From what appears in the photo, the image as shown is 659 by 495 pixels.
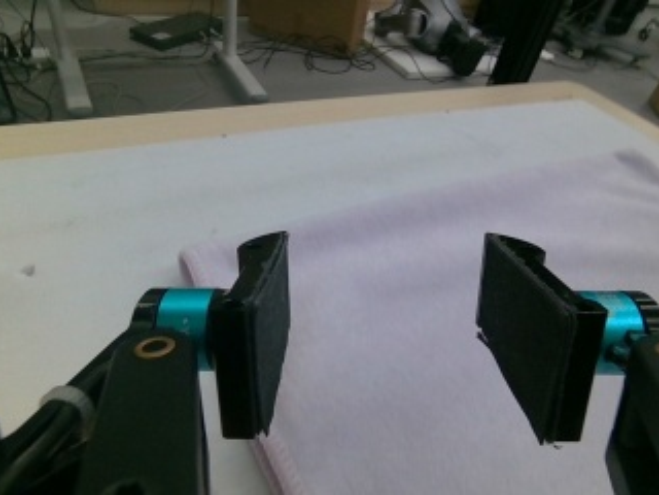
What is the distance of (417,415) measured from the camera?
0.179m

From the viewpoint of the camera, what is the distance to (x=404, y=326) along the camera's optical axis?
0.211 meters

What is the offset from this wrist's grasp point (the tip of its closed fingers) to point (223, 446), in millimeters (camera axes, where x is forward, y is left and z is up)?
(46, 50, -63)

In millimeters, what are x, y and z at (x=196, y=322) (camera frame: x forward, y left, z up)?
(77, 23, -13)

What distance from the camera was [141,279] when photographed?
20.8 centimetres

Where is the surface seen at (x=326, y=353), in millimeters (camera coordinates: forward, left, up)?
(194, 1, -46)

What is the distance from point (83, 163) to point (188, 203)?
0.228ft

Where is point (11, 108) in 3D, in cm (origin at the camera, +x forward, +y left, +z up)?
(135.0, 94.7, 41.5)

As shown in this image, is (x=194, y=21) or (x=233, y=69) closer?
(x=233, y=69)

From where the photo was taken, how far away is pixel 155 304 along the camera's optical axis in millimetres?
78

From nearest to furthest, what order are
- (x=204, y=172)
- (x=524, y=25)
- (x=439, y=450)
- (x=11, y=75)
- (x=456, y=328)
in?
(x=439, y=450) < (x=456, y=328) < (x=204, y=172) < (x=524, y=25) < (x=11, y=75)

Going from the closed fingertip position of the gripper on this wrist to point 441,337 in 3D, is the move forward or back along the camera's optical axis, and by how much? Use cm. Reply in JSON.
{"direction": "forward", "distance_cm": 9.6}

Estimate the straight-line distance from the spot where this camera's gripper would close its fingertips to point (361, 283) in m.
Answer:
0.115

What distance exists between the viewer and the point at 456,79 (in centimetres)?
216.8

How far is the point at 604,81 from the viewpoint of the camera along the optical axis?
2.510 metres

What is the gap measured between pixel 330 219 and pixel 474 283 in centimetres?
8.8

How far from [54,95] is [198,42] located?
28.77 inches

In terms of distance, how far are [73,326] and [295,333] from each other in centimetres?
9.1

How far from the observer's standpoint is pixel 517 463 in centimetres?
17.1

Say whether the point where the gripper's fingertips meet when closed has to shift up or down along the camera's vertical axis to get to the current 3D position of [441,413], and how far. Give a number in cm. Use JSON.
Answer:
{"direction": "down", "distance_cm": 6.0}

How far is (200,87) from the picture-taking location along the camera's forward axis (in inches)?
67.63

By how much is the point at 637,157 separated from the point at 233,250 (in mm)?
369

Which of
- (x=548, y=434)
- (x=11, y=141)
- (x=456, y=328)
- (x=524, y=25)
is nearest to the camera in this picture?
(x=548, y=434)

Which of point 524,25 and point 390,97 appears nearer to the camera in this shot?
point 390,97

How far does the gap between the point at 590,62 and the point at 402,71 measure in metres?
1.445

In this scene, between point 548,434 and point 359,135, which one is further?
point 359,135

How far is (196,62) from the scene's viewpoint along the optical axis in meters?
1.869
